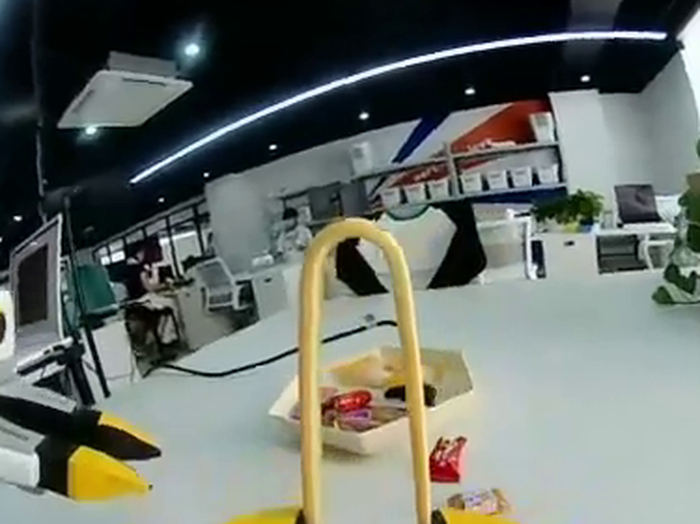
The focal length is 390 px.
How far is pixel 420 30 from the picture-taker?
3.274 meters

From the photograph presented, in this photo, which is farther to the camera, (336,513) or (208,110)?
(208,110)

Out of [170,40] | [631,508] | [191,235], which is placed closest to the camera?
[631,508]

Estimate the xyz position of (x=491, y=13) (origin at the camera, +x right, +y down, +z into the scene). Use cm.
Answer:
(123.0, -236.7, 294.2)

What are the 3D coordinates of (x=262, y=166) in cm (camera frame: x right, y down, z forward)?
(-132.7, -148.0, 579.7)

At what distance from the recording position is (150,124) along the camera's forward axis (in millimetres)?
3939

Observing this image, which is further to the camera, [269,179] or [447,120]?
[269,179]

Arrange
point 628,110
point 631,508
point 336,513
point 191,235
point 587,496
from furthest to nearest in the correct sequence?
point 191,235, point 628,110, point 336,513, point 587,496, point 631,508

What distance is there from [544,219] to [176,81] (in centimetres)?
322.1

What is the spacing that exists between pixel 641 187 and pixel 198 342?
450.9 cm

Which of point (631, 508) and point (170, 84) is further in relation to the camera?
point (170, 84)

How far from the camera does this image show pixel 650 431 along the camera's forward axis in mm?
227

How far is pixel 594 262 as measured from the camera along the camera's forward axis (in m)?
2.345

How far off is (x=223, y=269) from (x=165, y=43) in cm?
223.1

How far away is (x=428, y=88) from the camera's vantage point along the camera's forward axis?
465.9 centimetres

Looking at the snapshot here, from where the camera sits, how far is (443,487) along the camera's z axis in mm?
239

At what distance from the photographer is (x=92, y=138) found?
357.1 cm

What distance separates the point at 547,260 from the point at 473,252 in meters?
1.682

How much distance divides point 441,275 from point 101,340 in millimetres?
1719

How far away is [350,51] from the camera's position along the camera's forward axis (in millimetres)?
3567

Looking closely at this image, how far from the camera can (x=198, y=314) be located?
13.128 feet

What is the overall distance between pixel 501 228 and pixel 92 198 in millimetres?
2384

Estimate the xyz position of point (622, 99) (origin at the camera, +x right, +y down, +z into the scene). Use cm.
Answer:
(337.0, -227.8, 384.7)
